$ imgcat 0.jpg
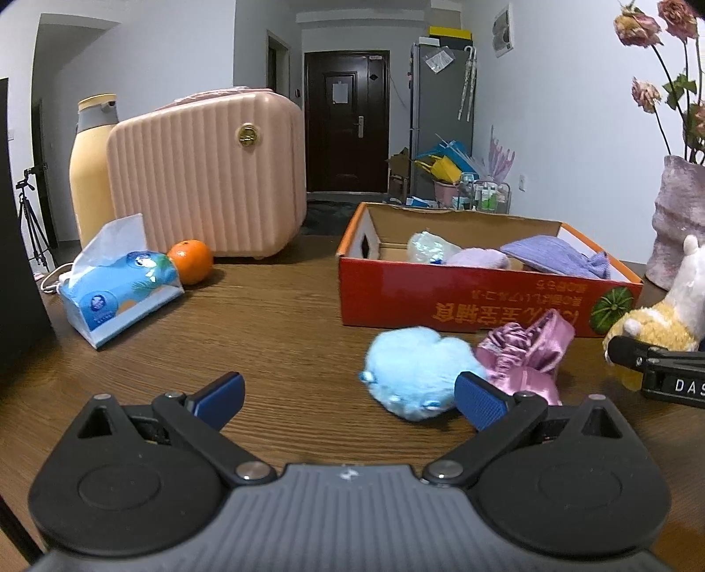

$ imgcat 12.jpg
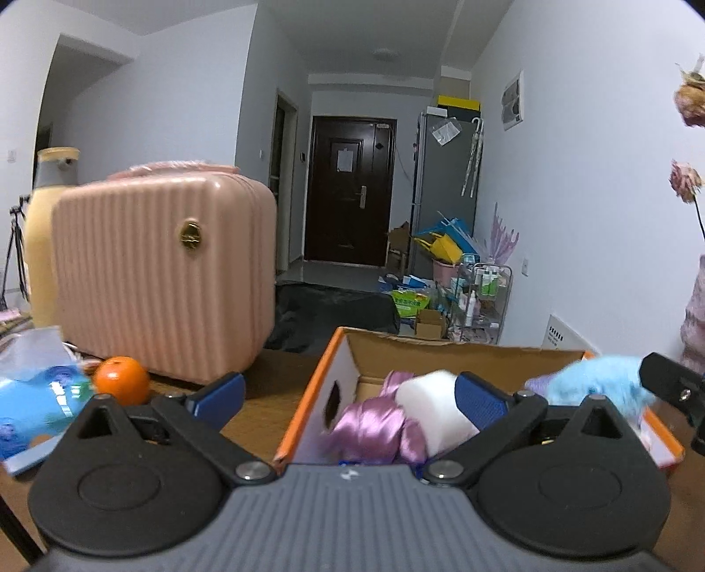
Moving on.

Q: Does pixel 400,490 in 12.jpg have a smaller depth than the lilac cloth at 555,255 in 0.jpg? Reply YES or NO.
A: YES
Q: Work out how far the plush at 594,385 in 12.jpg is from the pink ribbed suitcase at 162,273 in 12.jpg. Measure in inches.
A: 14.8
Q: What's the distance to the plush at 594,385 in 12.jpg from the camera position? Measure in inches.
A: 6.1
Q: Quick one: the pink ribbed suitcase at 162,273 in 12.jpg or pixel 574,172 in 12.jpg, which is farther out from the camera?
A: pixel 574,172 in 12.jpg
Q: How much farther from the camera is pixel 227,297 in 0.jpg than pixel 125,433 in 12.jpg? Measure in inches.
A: 11.8
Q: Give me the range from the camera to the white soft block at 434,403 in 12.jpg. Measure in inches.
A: 8.2
